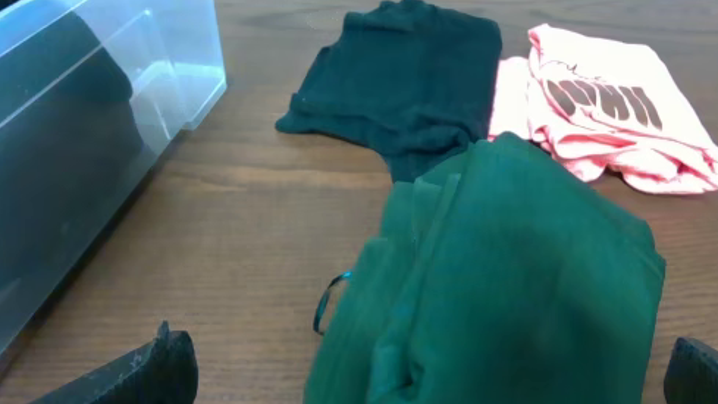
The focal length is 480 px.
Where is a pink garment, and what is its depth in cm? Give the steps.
Position in the image: (589, 99)
Endpoints: (497, 88), (707, 132)
Size in the image = sqrt((707 - 497)**2 + (132 - 88)**2) = 215 px
Real size ~ 15.6 cm
Distance from the camera = focal length * real size / size in the image = 480 * 15.6 / 215 = 34.8 cm
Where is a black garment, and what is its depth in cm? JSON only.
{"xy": [394, 96], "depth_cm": 36.3}
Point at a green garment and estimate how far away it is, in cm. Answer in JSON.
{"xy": [479, 369], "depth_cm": 17.0}
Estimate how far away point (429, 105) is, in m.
0.358
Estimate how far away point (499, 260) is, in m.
0.190
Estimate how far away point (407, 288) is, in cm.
17.9
